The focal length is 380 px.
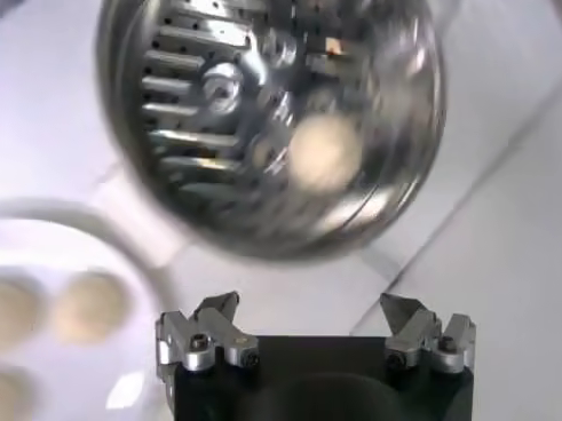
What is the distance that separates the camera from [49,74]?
45.1 centimetres

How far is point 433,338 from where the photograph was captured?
6.33 inches

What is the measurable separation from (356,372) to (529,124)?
664mm

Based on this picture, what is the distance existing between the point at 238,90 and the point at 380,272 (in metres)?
0.351

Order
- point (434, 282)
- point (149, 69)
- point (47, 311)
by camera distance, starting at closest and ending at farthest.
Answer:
point (149, 69) < point (47, 311) < point (434, 282)

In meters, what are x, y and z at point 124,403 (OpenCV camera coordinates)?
(-0.199, 0.245, 0.477)

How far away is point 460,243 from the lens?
1.962 feet

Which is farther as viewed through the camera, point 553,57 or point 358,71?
point 553,57

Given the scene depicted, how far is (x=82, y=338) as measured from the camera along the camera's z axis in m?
0.461

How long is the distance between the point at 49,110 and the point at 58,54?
6.8cm

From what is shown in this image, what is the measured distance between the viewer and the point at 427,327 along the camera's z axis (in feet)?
0.538

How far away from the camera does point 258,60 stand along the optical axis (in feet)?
1.210

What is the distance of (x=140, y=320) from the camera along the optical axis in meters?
0.476

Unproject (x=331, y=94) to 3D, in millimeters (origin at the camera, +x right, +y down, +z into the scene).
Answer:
(51, -118, 379)

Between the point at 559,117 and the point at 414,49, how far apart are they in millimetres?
471

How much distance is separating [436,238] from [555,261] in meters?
0.260

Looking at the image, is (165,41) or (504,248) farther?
(504,248)

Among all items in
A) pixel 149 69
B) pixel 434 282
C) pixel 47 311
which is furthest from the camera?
pixel 434 282

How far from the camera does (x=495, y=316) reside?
0.613 meters

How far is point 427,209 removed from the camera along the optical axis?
590mm

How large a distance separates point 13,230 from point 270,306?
328 millimetres

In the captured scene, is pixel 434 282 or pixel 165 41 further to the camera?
pixel 434 282

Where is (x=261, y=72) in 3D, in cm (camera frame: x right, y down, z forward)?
(-1.9, -13.6, 37.1)
